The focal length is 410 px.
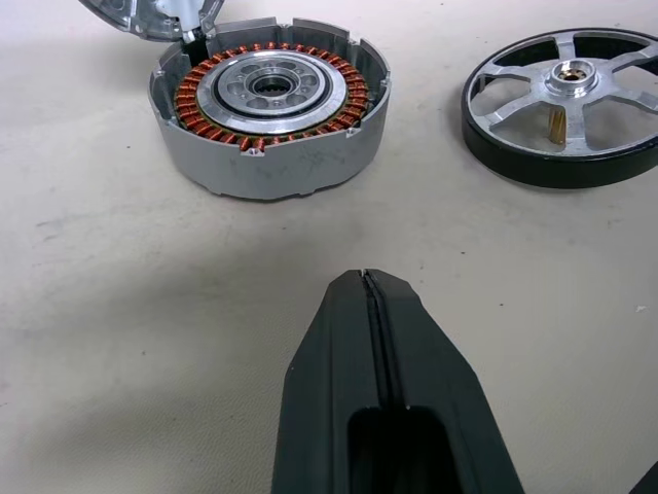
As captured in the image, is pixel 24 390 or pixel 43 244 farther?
pixel 43 244

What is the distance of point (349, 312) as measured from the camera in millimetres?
75

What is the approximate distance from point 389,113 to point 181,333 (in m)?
0.133

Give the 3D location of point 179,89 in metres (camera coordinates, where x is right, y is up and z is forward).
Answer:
(-0.060, 0.063, 0.160)

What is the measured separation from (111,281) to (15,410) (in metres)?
0.042

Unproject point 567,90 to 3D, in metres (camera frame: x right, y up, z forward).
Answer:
(0.091, 0.060, 0.152)

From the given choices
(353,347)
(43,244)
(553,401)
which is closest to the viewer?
(353,347)

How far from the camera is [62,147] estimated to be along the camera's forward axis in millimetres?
170

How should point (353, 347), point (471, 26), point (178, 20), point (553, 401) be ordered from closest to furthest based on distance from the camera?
point (353, 347) < point (553, 401) < point (178, 20) < point (471, 26)

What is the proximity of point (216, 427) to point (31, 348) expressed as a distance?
0.061 meters

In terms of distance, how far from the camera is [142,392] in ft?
0.356

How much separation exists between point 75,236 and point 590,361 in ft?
0.561

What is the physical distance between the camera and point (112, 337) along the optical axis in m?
0.118

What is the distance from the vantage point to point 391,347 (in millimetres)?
67

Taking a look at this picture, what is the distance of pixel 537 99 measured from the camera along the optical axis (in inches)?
6.16

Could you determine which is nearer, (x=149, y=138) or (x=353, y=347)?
(x=353, y=347)

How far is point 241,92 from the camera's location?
154 millimetres

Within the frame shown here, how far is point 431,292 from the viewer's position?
12.9cm

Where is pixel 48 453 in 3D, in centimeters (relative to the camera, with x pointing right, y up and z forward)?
(-7.0, -5.2, 9.9)

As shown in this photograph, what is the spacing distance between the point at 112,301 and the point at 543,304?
13.6 cm

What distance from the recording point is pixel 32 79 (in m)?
0.200

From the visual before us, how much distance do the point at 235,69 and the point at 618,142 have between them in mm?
168

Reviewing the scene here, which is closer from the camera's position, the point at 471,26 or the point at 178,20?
the point at 178,20
